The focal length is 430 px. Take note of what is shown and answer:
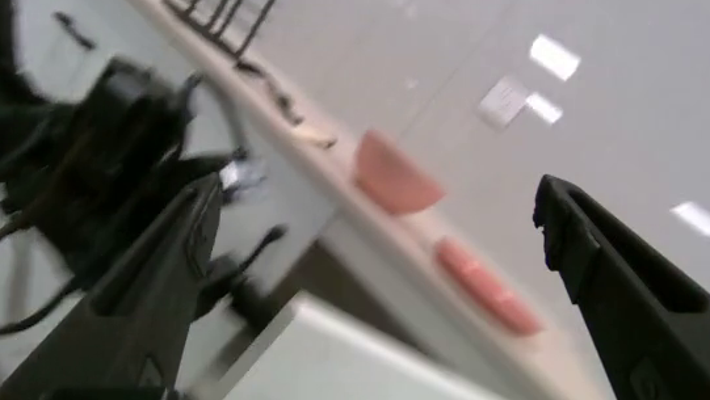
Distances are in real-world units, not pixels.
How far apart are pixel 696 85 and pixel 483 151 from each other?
1.475 ft

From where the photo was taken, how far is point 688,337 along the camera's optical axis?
0.070 metres

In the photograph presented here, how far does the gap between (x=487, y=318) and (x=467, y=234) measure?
607 mm

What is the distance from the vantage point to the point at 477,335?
1.440 ft

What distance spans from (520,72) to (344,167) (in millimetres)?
641

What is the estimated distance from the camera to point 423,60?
1.124 metres

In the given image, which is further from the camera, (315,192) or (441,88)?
(441,88)

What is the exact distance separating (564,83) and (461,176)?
31.8cm

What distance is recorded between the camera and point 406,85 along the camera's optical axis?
1.135 m

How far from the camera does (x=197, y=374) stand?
58.5 cm

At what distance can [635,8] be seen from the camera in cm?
94.8

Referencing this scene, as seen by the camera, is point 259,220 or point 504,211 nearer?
point 259,220

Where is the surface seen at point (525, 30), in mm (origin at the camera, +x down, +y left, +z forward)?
(-410, -411, 1033)

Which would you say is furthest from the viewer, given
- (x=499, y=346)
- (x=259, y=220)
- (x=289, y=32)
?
(x=289, y=32)

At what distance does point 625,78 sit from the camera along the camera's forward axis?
0.945 meters

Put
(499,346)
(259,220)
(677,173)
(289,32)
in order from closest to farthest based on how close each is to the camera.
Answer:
(499,346) < (259,220) < (677,173) < (289,32)

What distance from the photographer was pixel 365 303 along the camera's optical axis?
508 millimetres

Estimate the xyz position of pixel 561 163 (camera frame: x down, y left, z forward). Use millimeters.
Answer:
(-84, -470, 981)

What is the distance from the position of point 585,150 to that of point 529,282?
0.326m

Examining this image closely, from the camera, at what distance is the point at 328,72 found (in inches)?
48.33

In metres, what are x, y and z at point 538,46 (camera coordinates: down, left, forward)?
(-0.367, -0.437, 1.019)

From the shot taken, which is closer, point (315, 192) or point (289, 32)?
point (315, 192)

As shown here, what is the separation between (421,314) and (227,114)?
371mm
